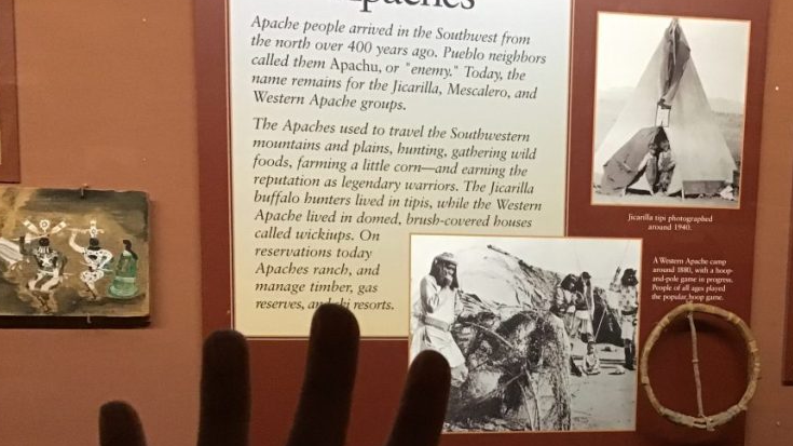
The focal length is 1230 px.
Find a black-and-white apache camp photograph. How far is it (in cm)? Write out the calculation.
Pixel: (531, 330)
Opposite edges: (411, 282), (634, 373)
Apparent span = √((634 − 411)² + (373 − 282)²) = 241 px
True span ≈ 30.8 cm
Distance = focal length × true span / apparent span = 1230 × 30.8 / 241 = 157.2 cm
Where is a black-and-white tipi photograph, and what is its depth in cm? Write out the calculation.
Pixel: (669, 110)
Opposite edges: (662, 205), (675, 17)
Apparent span = √((675 − 662)² + (205 − 17)²) = 188 px
True span ≈ 23.9 cm
Distance = focal length × true span / apparent span = 1230 × 23.9 / 188 = 156.4 cm
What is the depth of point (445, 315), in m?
1.55
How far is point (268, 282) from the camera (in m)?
1.51
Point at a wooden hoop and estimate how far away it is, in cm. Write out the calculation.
Pixel: (752, 366)
Opposite edges: (701, 303), (703, 430)
Apparent span = √((703 − 701)² + (430 − 303)²) = 127 px
True span ≈ 16.2 cm
Distance = focal length × true span / apparent span = 1230 × 16.2 / 127 = 156.9 cm
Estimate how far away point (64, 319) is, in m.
1.48
